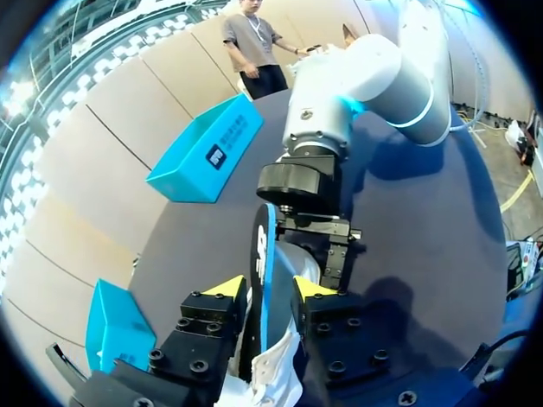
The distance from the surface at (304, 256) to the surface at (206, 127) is 29.2 in.
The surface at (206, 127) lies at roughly 28.5 in from the camera.
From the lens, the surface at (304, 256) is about 7.1 in away.
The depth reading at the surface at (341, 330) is 2.3 in.
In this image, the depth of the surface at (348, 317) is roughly 2.7 in.
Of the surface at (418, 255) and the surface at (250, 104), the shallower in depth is the surface at (418, 255).
